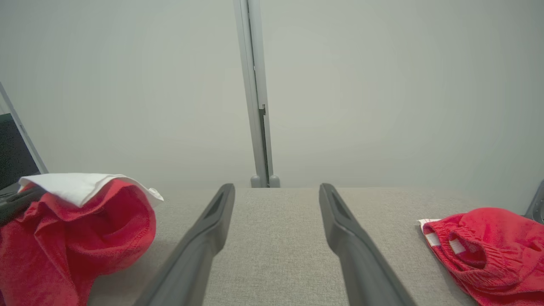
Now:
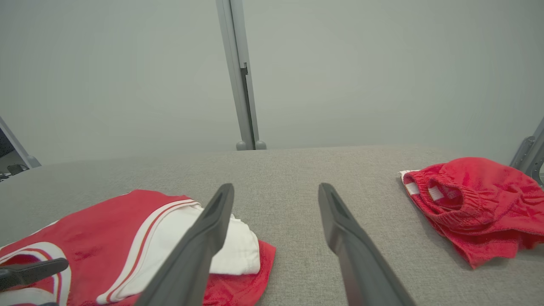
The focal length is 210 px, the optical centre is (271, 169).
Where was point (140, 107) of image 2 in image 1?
[162, 140]
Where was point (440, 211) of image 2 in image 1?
[463, 268]
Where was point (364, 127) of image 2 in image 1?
[377, 166]
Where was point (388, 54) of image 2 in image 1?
[400, 98]
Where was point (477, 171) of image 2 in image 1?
[498, 224]
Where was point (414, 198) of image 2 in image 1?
[435, 250]
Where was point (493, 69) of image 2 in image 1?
[505, 113]
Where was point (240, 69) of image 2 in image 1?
[259, 109]
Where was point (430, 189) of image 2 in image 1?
[451, 242]
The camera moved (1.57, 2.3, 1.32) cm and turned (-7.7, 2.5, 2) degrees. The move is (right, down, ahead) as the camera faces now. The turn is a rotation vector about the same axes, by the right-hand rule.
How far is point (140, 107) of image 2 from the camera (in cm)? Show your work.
In image 1: (162, 140)
Lens distortion: small
Without the rotation = (162, 140) rotated by (7.7, -2.5, -2) degrees = (145, 114)
Shift in y = 114 - 107 = 7 px, too small to triangulate
Estimated depth: about 76.2 cm
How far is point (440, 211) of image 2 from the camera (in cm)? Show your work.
In image 1: (463, 268)
Lens distortion: too large to triangulate
Estimated depth: about 23.2 cm
